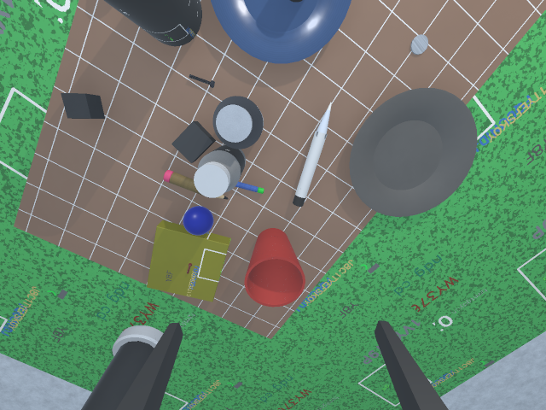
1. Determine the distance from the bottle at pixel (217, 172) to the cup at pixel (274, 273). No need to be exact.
About 181 millimeters.
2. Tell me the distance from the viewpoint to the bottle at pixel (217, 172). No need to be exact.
About 199 millimeters.
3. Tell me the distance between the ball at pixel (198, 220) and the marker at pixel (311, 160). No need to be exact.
About 165 millimeters.
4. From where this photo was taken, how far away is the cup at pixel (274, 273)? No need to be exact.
About 322 millimeters.
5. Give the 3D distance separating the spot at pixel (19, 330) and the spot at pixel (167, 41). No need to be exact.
About 529 millimeters.
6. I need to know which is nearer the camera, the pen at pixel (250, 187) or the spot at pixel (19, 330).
The pen at pixel (250, 187).
